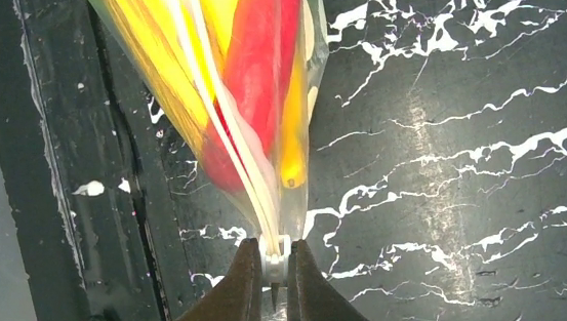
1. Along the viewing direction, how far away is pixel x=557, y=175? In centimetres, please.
Approx. 32.2 cm.
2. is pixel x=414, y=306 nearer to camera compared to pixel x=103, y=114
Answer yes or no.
Yes.
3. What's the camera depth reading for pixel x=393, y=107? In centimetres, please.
Approx. 34.4 cm.
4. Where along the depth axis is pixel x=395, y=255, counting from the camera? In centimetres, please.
Approx. 34.0 cm.
